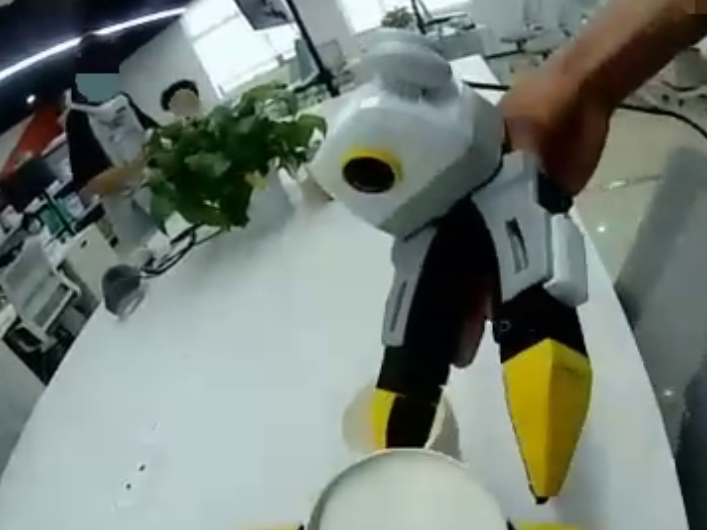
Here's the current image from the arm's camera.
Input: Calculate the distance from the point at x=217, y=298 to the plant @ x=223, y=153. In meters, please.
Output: 0.269 m.
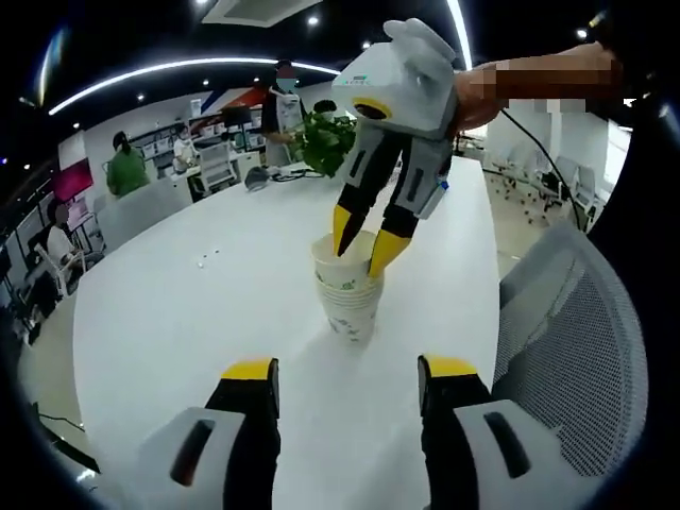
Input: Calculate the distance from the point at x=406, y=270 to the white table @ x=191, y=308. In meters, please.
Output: 0.413 m.
